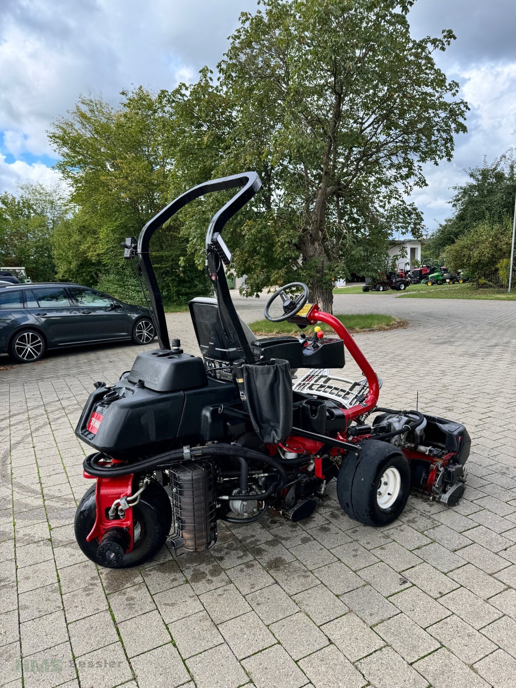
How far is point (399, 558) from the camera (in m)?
2.883
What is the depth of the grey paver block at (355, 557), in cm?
291.0
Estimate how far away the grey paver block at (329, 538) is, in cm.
313.9
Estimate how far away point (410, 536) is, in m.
3.092
